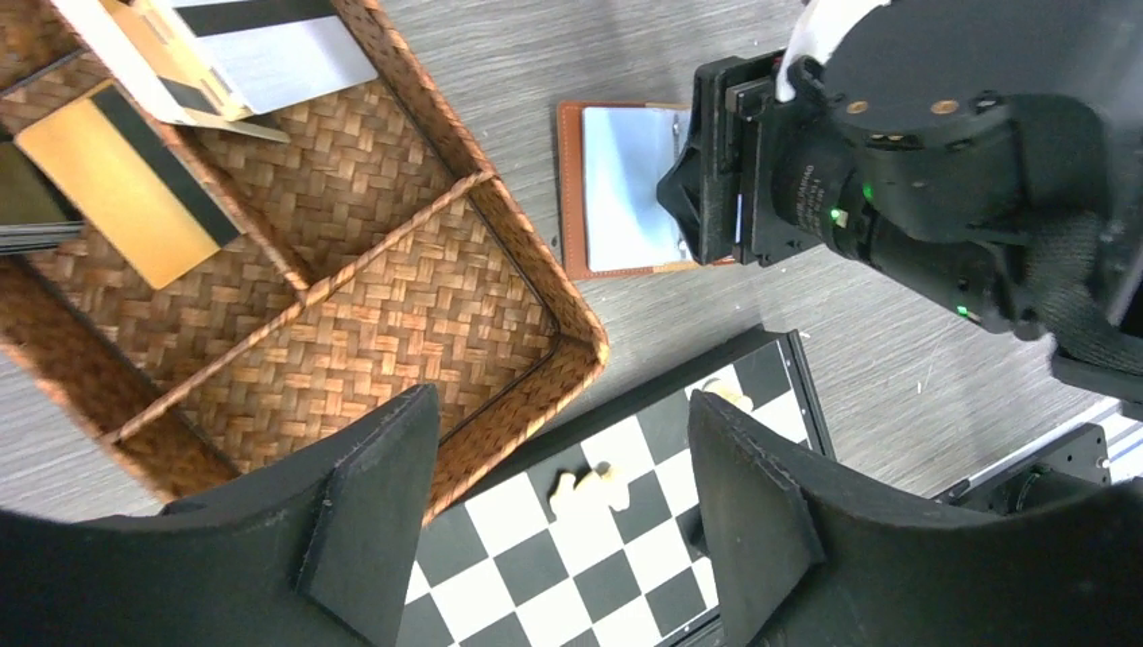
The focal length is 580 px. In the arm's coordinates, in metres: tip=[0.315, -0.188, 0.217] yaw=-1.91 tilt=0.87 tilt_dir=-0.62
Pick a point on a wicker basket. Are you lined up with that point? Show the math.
Wicker basket: pixel (387, 286)
Spot straight below the gripper: (453, 341)
Gap right in the image ≈ -0.037 m
Gap up in the image ≈ 0.032 m
Image right, in the arm's axes = (cos(yaw), sin(yaw)) = (cos(-1.91), sin(-1.91)) = (-0.333, -0.943)
Image up, in the arm's axes = (-sin(yaw), cos(yaw)) = (0.943, -0.333)
Move = gap right × image right + gap up × image up = -0.037 × (-0.333, -0.943) + 0.032 × (0.943, -0.333) = (0.042, 0.024) m
Target = tip + move = (0.315, -0.188) + (0.042, 0.024) = (0.357, -0.164) m
Distance to move = √(0.042² + 0.024²) = 0.048 m
Lined up (within 0.02 m)? 0.048 ≥ 0.02, so no
